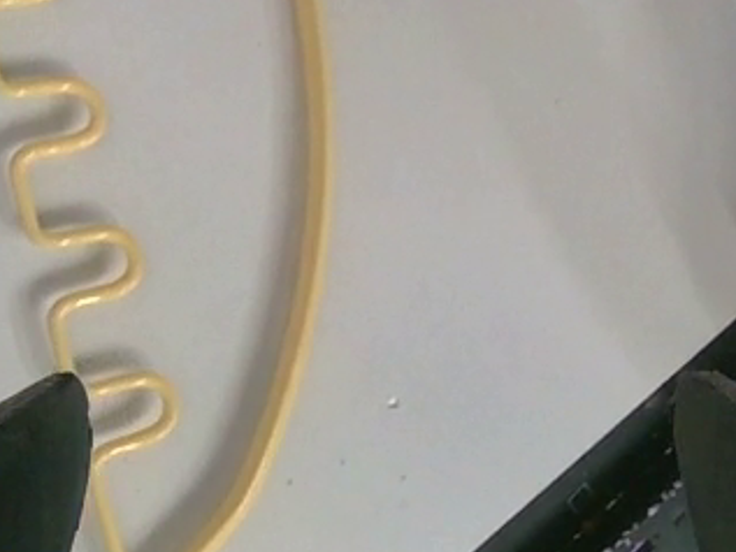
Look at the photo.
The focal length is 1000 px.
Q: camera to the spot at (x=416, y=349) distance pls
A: 0.386m or so.
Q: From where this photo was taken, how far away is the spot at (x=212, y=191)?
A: Depth: 0.345m.
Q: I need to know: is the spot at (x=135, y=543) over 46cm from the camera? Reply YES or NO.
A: NO
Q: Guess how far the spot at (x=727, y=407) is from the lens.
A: The depth is 0.127m.
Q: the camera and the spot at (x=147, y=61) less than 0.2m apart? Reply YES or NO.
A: NO
